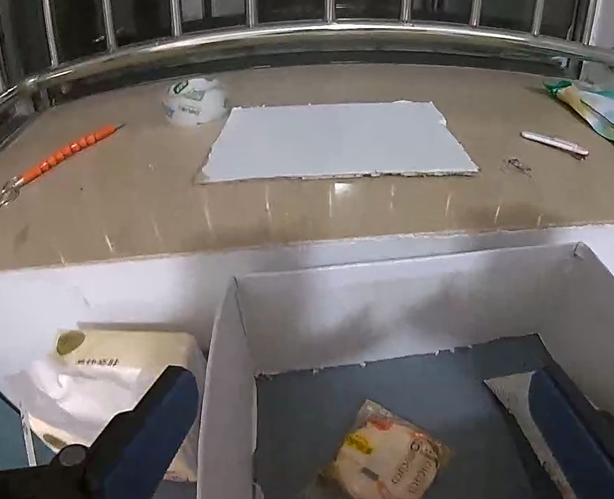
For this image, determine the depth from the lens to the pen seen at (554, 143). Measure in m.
about 0.410 m

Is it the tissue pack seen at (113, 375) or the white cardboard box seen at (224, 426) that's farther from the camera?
the tissue pack

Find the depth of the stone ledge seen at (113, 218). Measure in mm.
about 341 mm

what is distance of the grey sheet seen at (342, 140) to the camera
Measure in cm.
about 42.1 cm

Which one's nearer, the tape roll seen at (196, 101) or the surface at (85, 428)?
the surface at (85, 428)

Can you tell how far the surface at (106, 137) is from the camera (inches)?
about 19.7 in

